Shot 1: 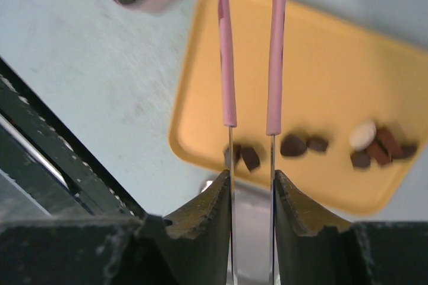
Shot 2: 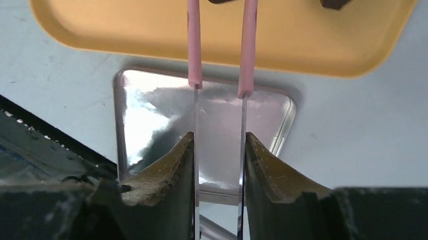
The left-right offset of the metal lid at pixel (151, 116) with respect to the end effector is 7.4 cm to the left.
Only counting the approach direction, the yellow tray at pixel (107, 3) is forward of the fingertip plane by 13.2 cm.
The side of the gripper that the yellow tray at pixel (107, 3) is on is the left.
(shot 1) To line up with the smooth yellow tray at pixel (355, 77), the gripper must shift right.
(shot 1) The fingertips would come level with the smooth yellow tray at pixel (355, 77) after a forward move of 16.6 cm.
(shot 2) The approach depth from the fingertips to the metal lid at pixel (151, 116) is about 9.8 cm.
